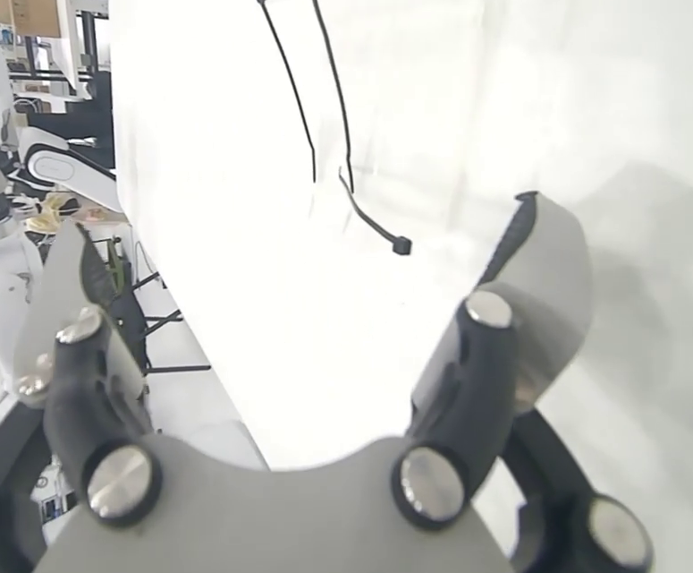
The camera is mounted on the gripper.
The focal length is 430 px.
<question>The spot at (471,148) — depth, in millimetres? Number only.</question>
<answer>146</answer>
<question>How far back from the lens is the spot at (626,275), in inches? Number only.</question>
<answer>5</answer>
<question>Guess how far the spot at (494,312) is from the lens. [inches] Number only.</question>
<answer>3</answer>
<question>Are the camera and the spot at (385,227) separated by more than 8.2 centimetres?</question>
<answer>Yes</answer>
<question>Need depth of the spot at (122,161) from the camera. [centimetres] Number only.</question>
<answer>61</answer>
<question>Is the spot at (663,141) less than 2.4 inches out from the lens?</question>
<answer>No</answer>
